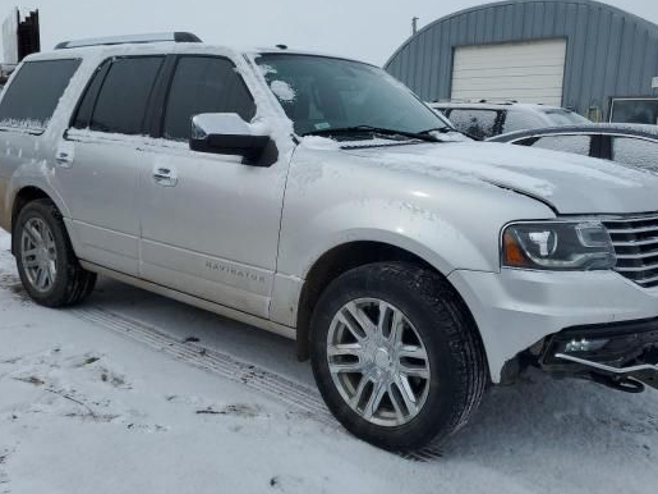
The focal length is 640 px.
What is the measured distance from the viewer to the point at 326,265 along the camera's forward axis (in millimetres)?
2990

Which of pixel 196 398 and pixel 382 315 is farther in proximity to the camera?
pixel 196 398

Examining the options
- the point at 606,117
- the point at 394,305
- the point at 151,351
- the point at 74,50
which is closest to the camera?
the point at 394,305

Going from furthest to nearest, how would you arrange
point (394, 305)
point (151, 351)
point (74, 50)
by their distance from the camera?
point (74, 50) → point (151, 351) → point (394, 305)

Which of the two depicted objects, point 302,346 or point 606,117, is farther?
point 606,117

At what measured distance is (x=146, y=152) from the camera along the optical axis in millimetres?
3741

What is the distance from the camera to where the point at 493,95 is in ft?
55.8

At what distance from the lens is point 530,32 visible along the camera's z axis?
52.9 feet

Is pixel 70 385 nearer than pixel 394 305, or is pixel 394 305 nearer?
pixel 394 305

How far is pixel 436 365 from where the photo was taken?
8.32 ft

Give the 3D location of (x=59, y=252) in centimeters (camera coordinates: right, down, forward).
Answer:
(-187, 4, 446)

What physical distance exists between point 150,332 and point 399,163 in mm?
2256

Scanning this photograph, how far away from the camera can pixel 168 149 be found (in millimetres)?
3641

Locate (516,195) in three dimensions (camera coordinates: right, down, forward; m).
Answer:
(0.73, -0.20, 2.47)

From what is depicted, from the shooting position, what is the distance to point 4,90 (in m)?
4.98

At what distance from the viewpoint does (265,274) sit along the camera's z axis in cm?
316

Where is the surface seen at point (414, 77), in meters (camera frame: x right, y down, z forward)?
(2.54, -5.02, 18.72)

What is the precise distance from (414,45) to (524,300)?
57.6 feet

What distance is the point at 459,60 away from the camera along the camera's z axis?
17.7 metres

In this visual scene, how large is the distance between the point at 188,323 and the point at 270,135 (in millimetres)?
1805

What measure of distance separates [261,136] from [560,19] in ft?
48.6

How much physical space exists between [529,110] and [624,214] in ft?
18.9

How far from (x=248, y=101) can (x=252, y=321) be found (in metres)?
1.15
